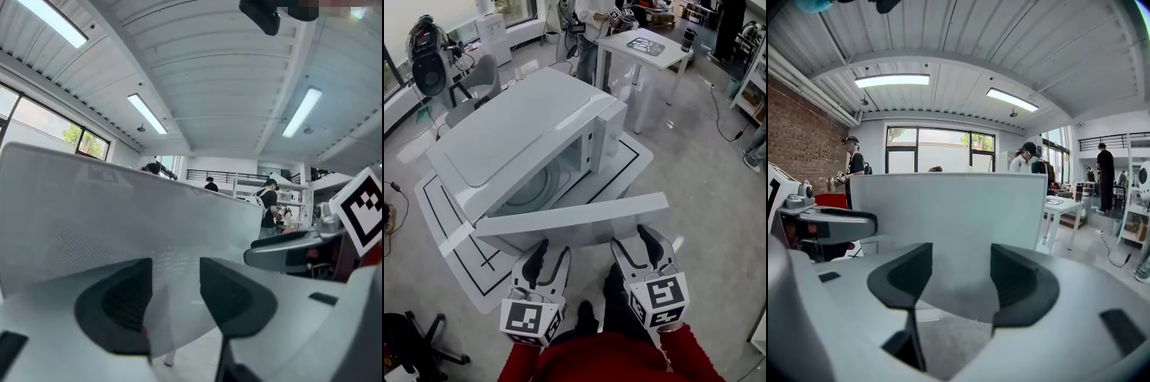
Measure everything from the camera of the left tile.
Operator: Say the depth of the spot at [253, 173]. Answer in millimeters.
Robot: 5344 millimeters
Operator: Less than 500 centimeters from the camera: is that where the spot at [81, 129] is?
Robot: Yes
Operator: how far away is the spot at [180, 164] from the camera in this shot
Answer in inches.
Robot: 207.4 inches
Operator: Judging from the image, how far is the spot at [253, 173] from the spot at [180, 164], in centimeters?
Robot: 306.2 centimeters
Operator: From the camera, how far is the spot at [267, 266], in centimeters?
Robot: 13.9 centimeters
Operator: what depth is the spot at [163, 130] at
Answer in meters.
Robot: 2.573 meters
